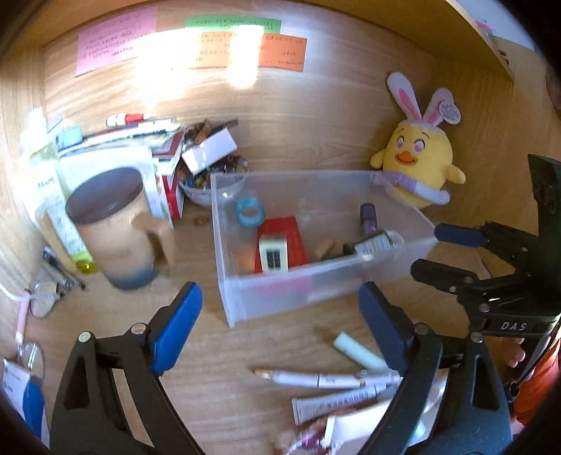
The brown lidded mug at column 116, row 224 nearer to the lens than the small labelled bottle at column 377, row 241?

yes

What is the Euclidean distance between the mahjong tile at column 272, row 257 and the brown lidded mug at column 116, row 224 in centimeters?

14.4 centimeters

Is the spot at column 350, row 290 in excess of 32 centimeters from the lens?

no

The red envelope at column 280, row 228 to the yellow plush chick at column 417, row 164, how far in centimeters?

27.2 centimeters

Estimate the camera's range to the red envelope at column 280, row 228. Use centimeters.

28.6 centimeters

